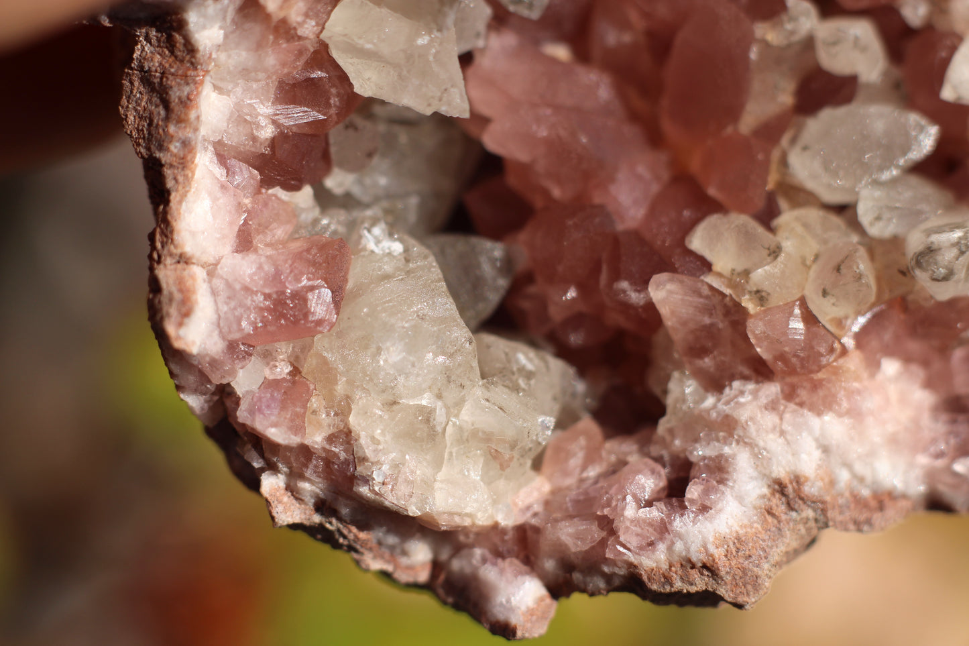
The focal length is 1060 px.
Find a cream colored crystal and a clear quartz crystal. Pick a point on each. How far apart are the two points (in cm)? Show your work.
Cream colored crystal: pixel (429, 391), depth ≈ 5.9 cm
Clear quartz crystal: pixel (397, 167), depth ≈ 7.5 cm
Gap across the image ≈ 1.5 cm
Depth gap = 7.5 - 5.9 = 1.6 cm
Straight-line distance = √(gap across the image² + depth gap²) = √(1.5² + 1.6²) = 2.2 cm
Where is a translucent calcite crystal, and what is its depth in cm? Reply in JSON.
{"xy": [858, 149], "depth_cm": 6.7}
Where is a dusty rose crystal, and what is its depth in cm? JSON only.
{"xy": [281, 290], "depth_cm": 5.6}
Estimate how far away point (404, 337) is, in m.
0.06
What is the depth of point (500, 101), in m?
0.07
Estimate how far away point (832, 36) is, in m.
0.07
